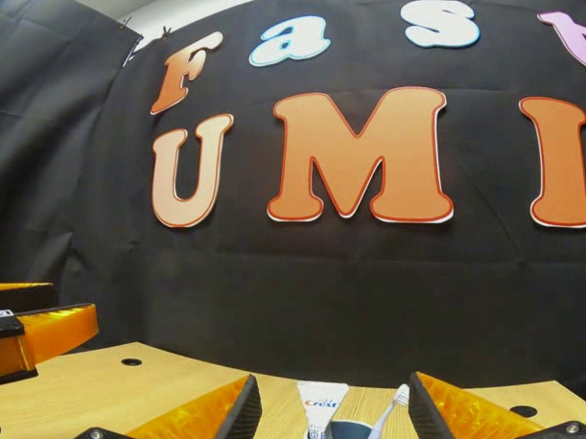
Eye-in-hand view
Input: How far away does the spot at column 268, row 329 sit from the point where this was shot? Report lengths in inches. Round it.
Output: 24
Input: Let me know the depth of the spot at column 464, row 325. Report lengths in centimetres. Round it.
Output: 46
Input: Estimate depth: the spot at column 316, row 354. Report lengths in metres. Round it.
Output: 0.56
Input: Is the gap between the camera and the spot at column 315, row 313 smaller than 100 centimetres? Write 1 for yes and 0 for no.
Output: 1
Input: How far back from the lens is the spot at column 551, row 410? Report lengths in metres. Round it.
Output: 0.27
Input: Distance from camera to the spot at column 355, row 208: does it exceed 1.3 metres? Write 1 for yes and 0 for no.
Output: 0
